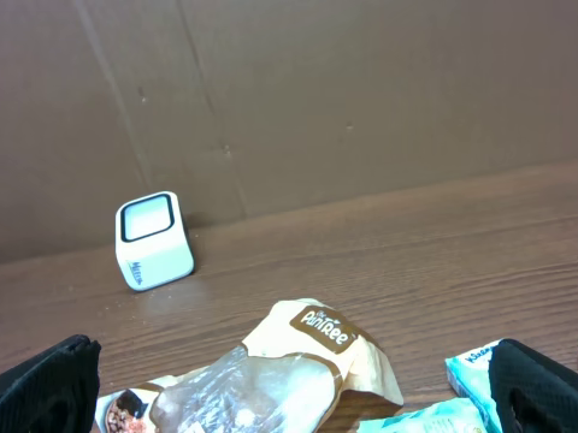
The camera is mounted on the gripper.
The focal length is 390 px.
In camera coordinates, the point at (471, 77) has a depth of 0.534 m.
Of the point at (28, 343) and the point at (418, 179), the one in front from the camera's view is the point at (28, 343).
Taking depth into account, the point at (573, 302) and the point at (418, 179) are 0.316 m apart.
The photo places the point at (108, 350) at a depth of 0.429 m.
